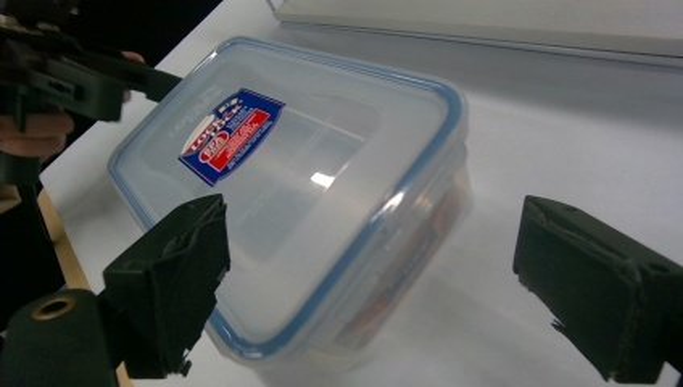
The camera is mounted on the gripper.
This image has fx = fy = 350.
Query: I want to know how far pixel (89, 318) is from the camera. Report lengths in inches. No need to be exact.
Result: around 2 in
Query: distance pixel (654, 57) and pixel (508, 260)
Report lengths in inches. No need to be exact.
Result: around 5 in
Query: Based on this photo, what's the distance between pixel (572, 87) and pixel (614, 286)? Report lengths in inches. No need to be exact.
Result: around 6 in
Query: Depth-wise, which is further back, pixel (471, 45) or pixel (614, 286)?
Result: pixel (471, 45)
Query: How do pixel (353, 220) and pixel (654, 57) compare, which is closer to the camera?
Result: pixel (353, 220)
Query: Which lies at a shorter distance from the camera: pixel (508, 260) or pixel (572, 87)?
Result: pixel (508, 260)
